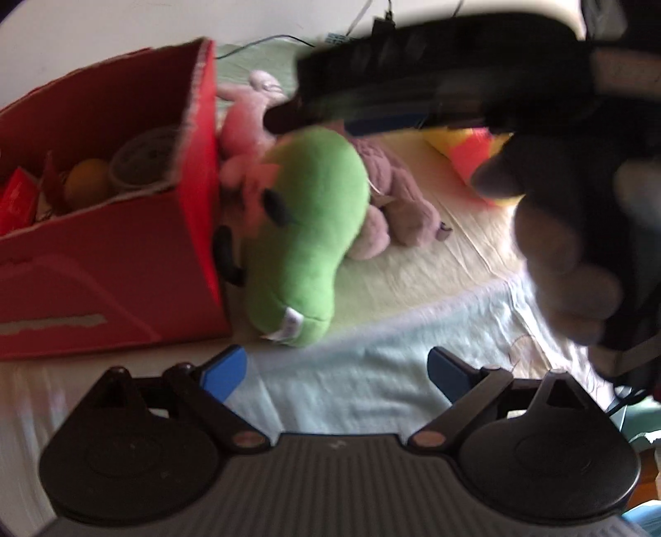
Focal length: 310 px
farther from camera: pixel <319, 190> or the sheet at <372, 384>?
sheet at <372, 384>

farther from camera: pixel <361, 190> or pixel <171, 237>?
pixel <361, 190>

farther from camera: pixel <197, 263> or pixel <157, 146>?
pixel <157, 146>

